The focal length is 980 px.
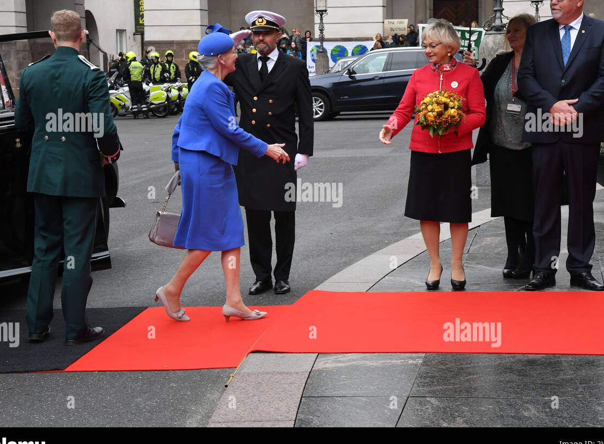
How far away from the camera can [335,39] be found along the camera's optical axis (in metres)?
37.0

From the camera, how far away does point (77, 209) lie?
5879 mm

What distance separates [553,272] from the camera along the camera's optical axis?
675 centimetres

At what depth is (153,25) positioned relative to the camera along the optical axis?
129 feet

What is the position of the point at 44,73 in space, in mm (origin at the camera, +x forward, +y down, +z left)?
(5757, -875, 1516)

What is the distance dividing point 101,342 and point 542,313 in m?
2.71

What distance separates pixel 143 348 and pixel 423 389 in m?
1.88

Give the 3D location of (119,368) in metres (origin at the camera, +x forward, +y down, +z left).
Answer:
(5.41, 0.81, 1.01)

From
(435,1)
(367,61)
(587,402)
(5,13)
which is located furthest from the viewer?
(435,1)

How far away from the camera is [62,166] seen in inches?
228

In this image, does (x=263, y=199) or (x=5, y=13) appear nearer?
(x=263, y=199)

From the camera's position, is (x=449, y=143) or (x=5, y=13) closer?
(x=449, y=143)

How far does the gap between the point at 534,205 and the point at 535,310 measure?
3.40ft

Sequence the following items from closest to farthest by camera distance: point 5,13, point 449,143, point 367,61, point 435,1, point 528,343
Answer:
point 528,343
point 449,143
point 367,61
point 5,13
point 435,1

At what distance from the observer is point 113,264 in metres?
8.36

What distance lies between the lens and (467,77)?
21.8ft

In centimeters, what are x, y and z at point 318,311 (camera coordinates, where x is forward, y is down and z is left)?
(630, 58, -10)

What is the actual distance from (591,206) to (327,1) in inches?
1231

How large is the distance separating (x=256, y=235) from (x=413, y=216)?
115cm

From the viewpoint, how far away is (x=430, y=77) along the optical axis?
22.1 ft

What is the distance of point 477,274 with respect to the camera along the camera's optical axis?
7225 millimetres

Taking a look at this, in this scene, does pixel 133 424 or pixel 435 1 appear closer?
pixel 133 424

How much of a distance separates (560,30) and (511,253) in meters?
1.62
